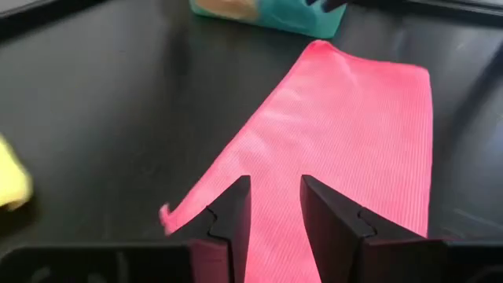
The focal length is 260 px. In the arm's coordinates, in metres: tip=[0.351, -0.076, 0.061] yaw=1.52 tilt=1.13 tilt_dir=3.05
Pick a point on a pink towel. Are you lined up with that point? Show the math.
Pink towel: at (338, 128)
Spot straight below the gripper: (260, 250)
Error right in the image ≈ 0.074 m
Error up in the image ≈ 0.114 m
Image right, in the arm's axes = (cos(yaw), sin(yaw)) = (cos(1.52), sin(1.52)) = (0.051, 0.999)
Image up, in the arm's axes = (-sin(yaw), cos(yaw)) = (-0.999, 0.051)
Move = error right × image right + error up × image up = 0.074 × (0.051, 0.999) + 0.114 × (-0.999, 0.051) = (-0.110, 0.080) m
New position = tip + move = (0.351, -0.076) + (-0.110, 0.080) = (0.241, 0.004) m
Distance to move = √((-0.110)² + 0.080²) = 0.136 m
Lined up (within 0.02 m)? 0.136 ≥ 0.02, so no
